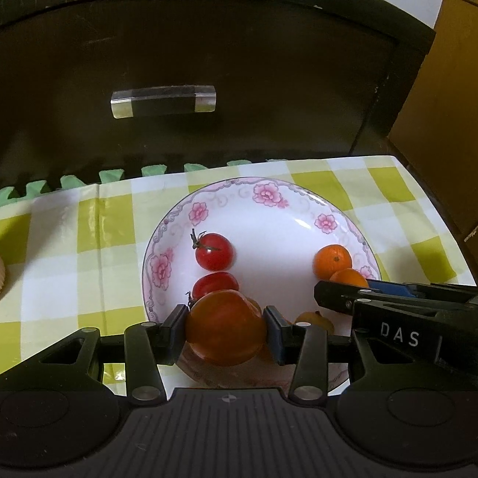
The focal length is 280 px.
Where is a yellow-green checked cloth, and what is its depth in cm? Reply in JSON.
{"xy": [73, 248], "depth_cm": 21.6}
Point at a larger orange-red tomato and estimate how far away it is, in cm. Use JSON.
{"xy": [224, 327], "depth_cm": 12.4}
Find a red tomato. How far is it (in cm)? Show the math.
Pixel: (214, 254)
Edges: (193, 248), (233, 256)
Size in the image = sqrt((233 - 193)^2 + (256 - 248)^2) = 41 px
Actual size ≈ 3.0 cm
Depth = focal length * actual size / size in the image = 280 * 3.0 / 41 = 20.5 cm
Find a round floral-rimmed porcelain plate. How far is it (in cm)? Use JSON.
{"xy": [275, 223], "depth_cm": 24.2}
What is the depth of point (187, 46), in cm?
17.8
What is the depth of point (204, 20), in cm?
16.0
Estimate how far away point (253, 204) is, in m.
0.24
